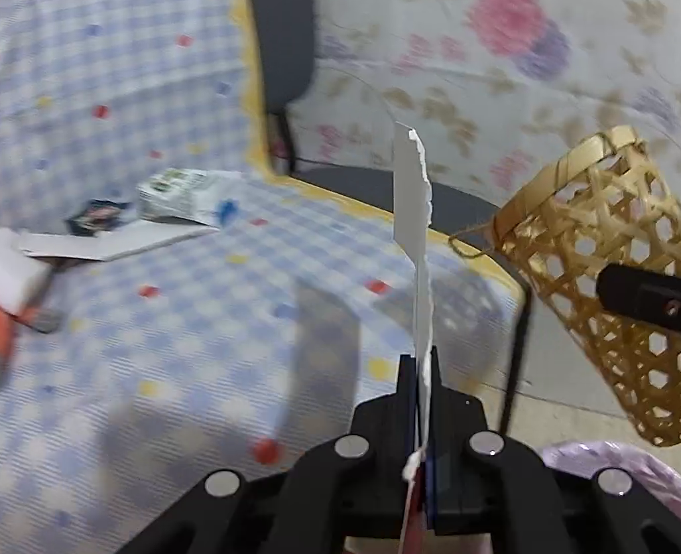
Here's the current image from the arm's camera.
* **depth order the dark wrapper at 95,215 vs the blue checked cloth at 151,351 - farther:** the dark wrapper
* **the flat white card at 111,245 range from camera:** 365 mm
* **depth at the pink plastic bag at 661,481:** 306 mm
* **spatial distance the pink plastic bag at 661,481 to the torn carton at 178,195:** 615 mm
